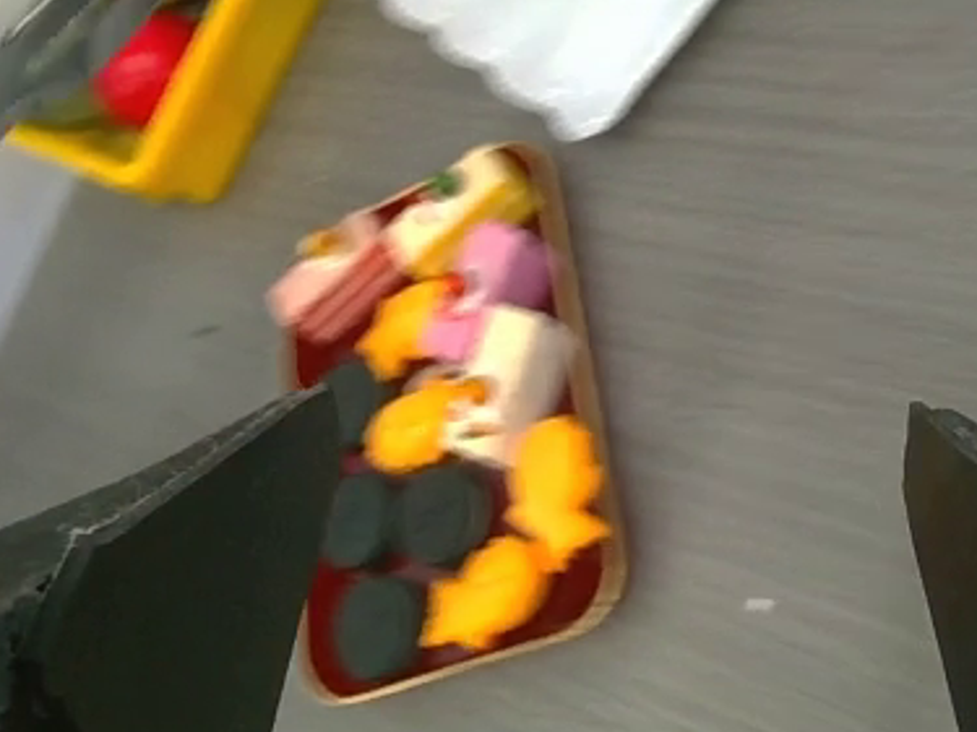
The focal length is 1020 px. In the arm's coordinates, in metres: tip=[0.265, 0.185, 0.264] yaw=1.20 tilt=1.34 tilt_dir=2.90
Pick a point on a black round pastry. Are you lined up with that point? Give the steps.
Black round pastry: at (379, 618)
Where the gripper would land, going straight down: (972, 628)
Offset right in the picture ≈ -0.247 m
Offset up in the picture ≈ 0.014 m
Picture right, in the arm's axes = (cos(yaw), sin(yaw)) = (cos(1.20), sin(1.20)) = (0.362, 0.932)
Picture up, in the arm's axes = (-sin(yaw), cos(yaw)) = (-0.932, 0.362)
Move = offset right × picture right + offset up × picture up = -0.247 × (0.362, 0.932) + 0.014 × (-0.932, 0.362) = (-0.102, -0.225) m
New position = tip + move = (0.265, 0.185) + (-0.102, -0.225) = (0.163, -0.040) m
Distance to move = √((-0.102)² + (-0.225)²) = 0.247 m
Lined up (within 0.02 m)? 0.247 ≥ 0.02, so no
